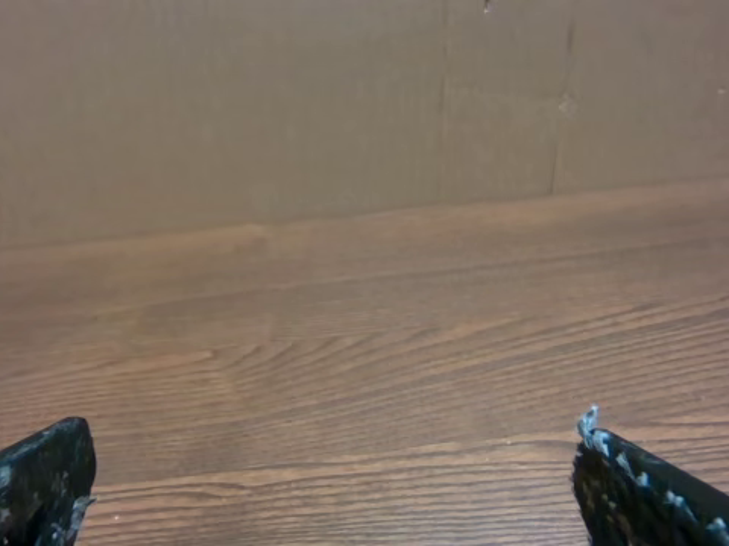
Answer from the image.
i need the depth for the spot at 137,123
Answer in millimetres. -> 550
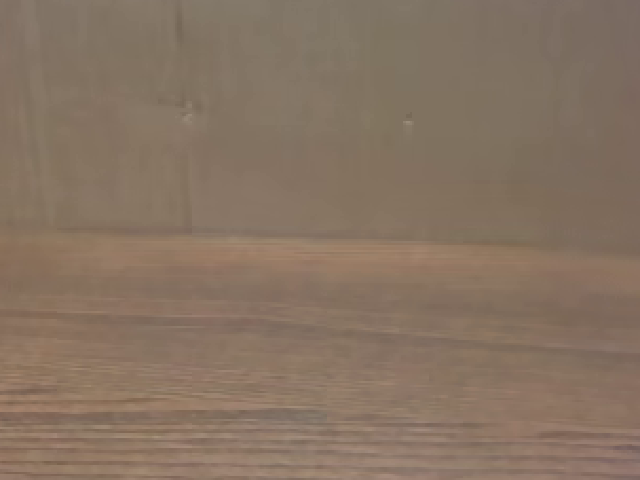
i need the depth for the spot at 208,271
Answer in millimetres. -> 574
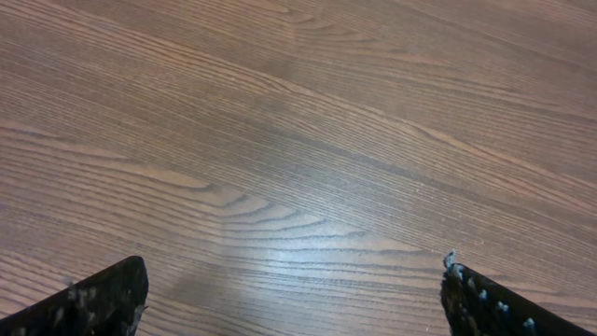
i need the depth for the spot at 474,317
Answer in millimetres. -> 80
